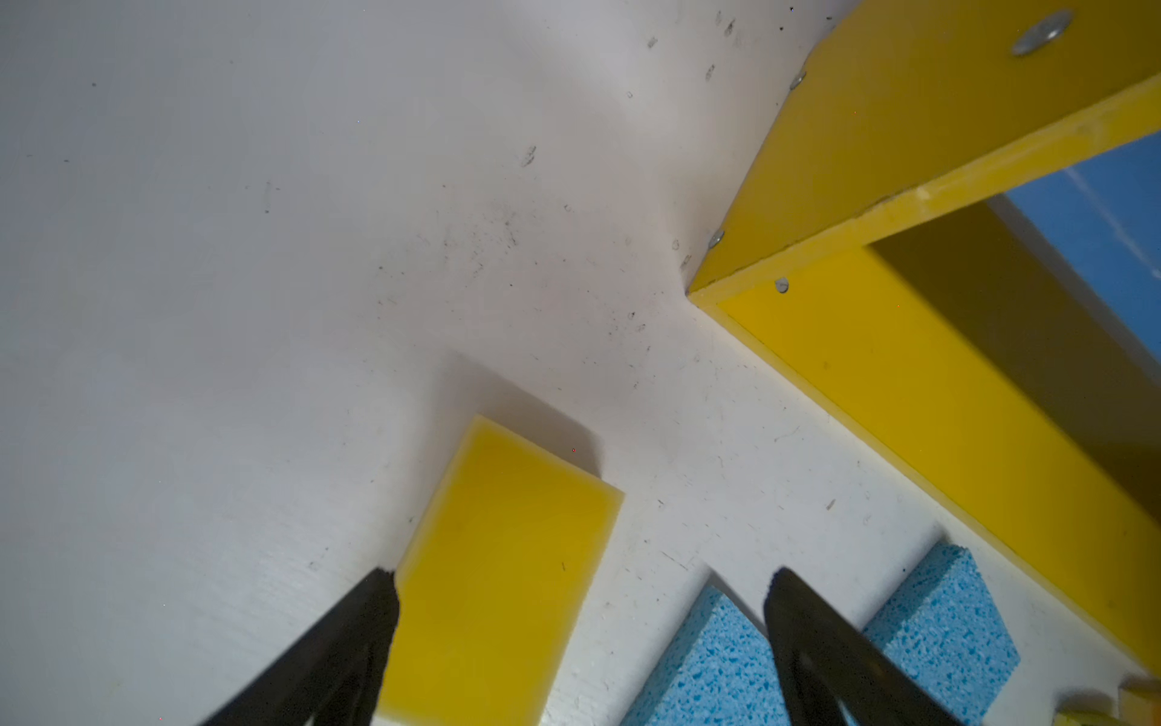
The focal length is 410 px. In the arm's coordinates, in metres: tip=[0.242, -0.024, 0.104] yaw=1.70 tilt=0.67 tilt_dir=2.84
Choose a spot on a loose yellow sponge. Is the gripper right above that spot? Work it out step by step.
Loose yellow sponge: pixel (497, 566)
Spot straight below the gripper: (519, 520)
Gap right in the picture ≈ -0.008 m
Gap up in the picture ≈ -0.015 m
Picture right, in the arm's axes = (cos(yaw), sin(yaw)) = (cos(1.70), sin(1.70)) = (-0.129, 0.992)
Picture up, in the arm's axes = (-sin(yaw), cos(yaw)) = (-0.992, -0.129)
Move = gap right × picture right + gap up × picture up = -0.008 × (-0.129, 0.992) + (-0.015) × (-0.992, -0.129) = (0.016, -0.006) m
Goal = tip + move = (0.242, -0.024) + (0.016, -0.006) = (0.258, -0.030) m
Length of the move = √(0.016² + (-0.006)²) = 0.017 m
Lined up (within 0.02 m)? 0.017 < 0.02, so yes
